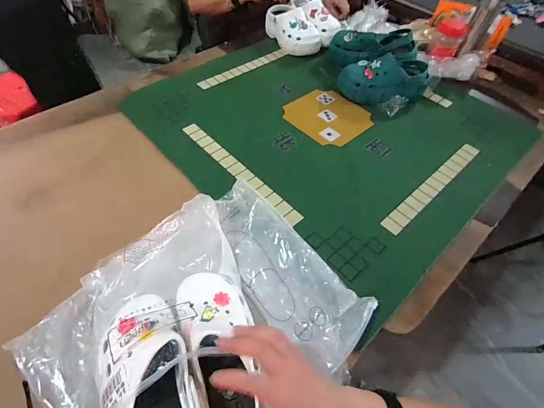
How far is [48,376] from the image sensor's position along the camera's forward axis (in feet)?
1.436

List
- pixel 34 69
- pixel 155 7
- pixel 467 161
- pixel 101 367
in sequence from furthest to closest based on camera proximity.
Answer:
1. pixel 155 7
2. pixel 34 69
3. pixel 467 161
4. pixel 101 367

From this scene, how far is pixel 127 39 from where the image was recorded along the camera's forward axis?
2.191 m

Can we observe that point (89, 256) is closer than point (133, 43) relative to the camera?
Yes

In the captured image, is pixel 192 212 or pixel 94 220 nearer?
pixel 192 212

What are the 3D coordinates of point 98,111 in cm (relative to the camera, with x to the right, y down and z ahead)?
(-52.3, -28.0, 89.5)

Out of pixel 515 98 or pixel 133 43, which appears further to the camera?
pixel 133 43

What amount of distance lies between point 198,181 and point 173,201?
0.075 meters

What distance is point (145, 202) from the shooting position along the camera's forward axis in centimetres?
69.2

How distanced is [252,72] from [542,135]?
944 millimetres

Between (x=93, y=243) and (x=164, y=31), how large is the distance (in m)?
2.220

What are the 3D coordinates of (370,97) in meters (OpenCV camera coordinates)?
(0.288, -0.315, 0.916)

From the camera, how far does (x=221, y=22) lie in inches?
51.10

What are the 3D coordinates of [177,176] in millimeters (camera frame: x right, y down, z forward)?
(-228, -67, 723)

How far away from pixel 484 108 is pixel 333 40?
54.3 cm

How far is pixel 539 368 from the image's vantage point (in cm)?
128.2

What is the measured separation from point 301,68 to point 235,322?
0.895m

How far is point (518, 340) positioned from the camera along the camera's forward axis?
4.363 feet

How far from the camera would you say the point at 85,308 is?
0.514 m

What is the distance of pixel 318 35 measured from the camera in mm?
1082

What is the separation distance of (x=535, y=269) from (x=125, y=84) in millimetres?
1978

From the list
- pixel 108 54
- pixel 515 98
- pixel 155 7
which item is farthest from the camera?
pixel 108 54

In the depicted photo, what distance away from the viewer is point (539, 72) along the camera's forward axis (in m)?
1.050
